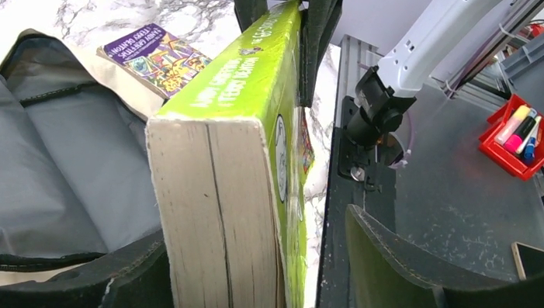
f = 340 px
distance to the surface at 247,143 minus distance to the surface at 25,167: -301 mm
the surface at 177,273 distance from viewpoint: 84 mm
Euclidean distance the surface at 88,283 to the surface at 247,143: 41 mm
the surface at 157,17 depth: 655 mm
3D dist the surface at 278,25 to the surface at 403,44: 385 mm
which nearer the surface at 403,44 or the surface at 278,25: the surface at 278,25
